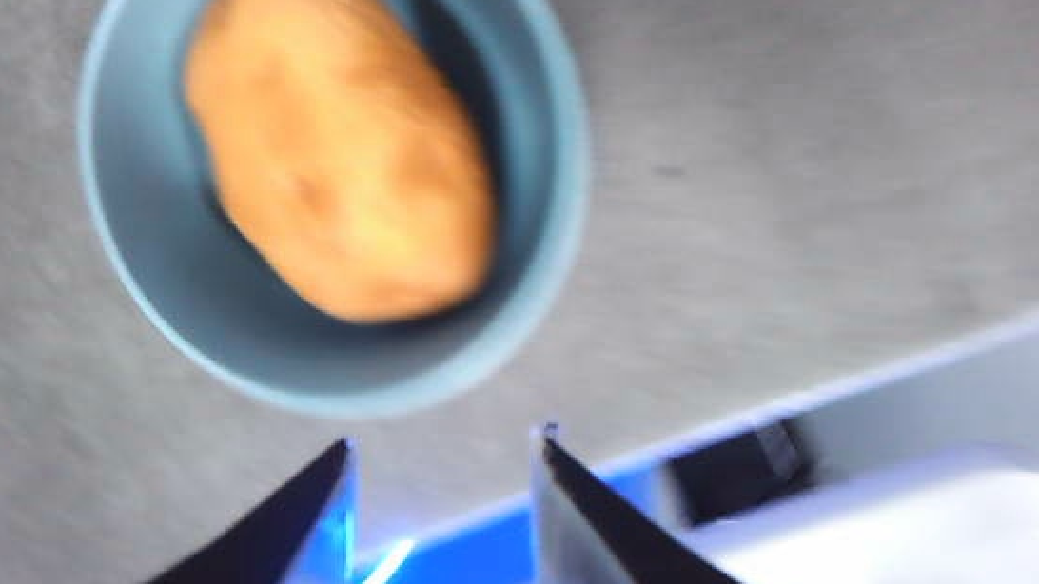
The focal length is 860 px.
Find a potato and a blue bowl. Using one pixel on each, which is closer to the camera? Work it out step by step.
Potato: at (337, 134), depth: about 20.3 cm
Blue bowl: at (153, 288), depth: about 22.9 cm
Comparison: 20.3 < 22.9
Closer: potato
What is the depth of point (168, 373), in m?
0.284
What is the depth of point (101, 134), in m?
0.218
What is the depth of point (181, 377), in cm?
28.3
